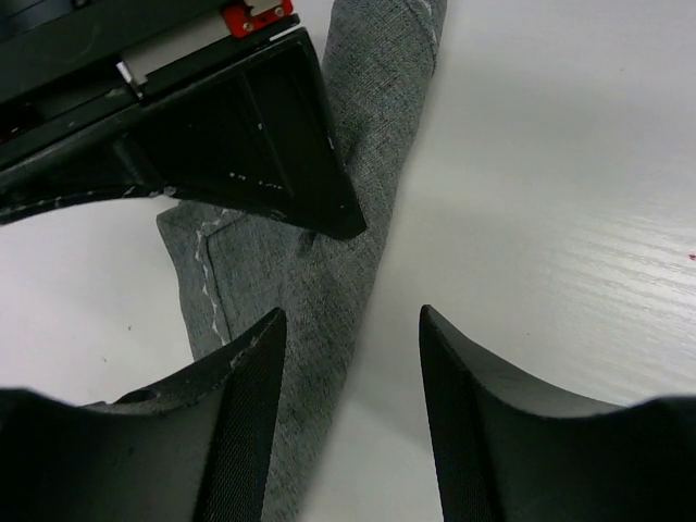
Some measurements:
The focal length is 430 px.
> Euclidean distance, fingertips → the napkin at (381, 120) in cm? No need to be exact. Answer in JSON.
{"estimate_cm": 9}
